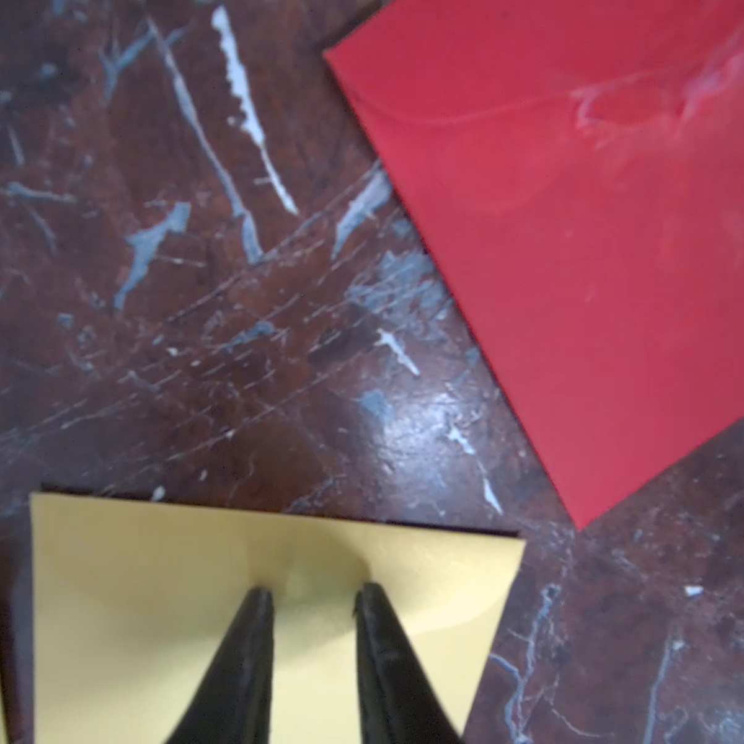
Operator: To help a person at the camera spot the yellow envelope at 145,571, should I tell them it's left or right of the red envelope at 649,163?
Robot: left
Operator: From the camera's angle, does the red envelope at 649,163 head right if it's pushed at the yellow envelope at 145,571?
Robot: no
